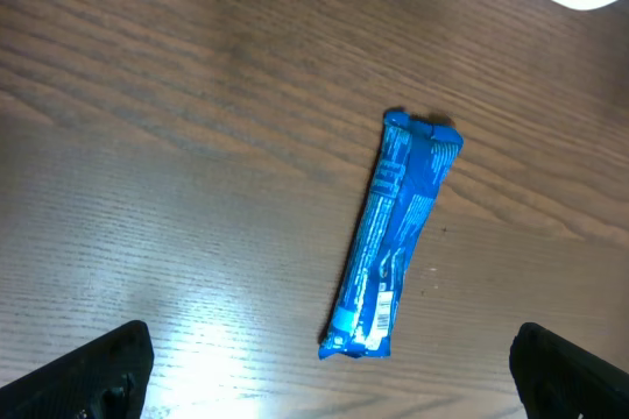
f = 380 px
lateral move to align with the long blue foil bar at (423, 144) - 6.7 cm right.
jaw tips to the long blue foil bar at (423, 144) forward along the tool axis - 19.2 cm.
